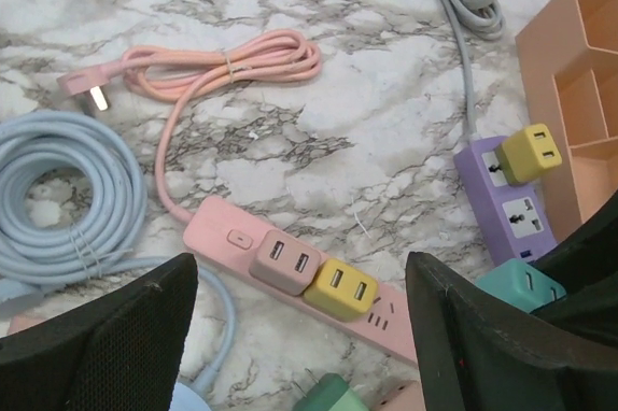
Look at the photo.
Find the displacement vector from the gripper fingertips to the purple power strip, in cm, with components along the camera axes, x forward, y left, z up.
(26.5, -17.2, 1.2)
